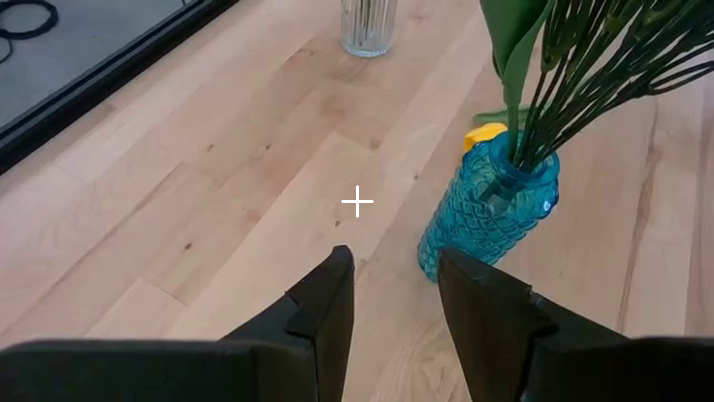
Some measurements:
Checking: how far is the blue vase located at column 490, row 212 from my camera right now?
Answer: Approximately 0.194 m.
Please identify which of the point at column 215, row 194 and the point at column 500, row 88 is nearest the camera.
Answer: That's the point at column 215, row 194.
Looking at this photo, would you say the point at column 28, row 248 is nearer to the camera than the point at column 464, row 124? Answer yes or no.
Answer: Yes.
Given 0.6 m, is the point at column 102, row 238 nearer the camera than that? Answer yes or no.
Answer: Yes.
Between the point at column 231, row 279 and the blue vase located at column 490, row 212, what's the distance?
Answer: approx 0.192 m
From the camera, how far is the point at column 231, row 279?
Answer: It's 0.273 m away.
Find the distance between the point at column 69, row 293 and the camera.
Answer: Estimated at 0.260 m.
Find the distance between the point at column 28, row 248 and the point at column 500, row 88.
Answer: About 0.457 m apart.
